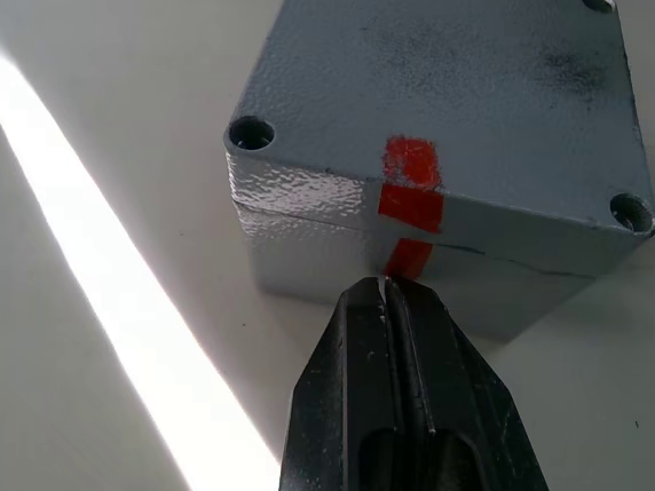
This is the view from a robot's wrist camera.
Prompt: How far apart, point to point, are the shallow grey square lid seen at (454, 96) and point (289, 32)? Round it.
Response: roughly 3 cm

Prompt: What depth would a depth sensor at the camera report for the shallow grey square lid seen at (454, 96)? Round it.
Response: The shallow grey square lid seen at (454, 96) sits about 8 cm away.

Prompt: I want to know how far point (441, 334) is from the camera. Round it.
Response: Around 7 cm.

Prompt: Could you estimate how far point (289, 32) is from the camera? Round it.
Response: Roughly 9 cm.

Prompt: Depth comparison between point (160, 386) and point (84, 142): which is farther?
Response: Point (84, 142), by depth.

Prompt: Looking at this photo, what's the depth of point (584, 7)? Round it.
Response: Looks like 10 cm.

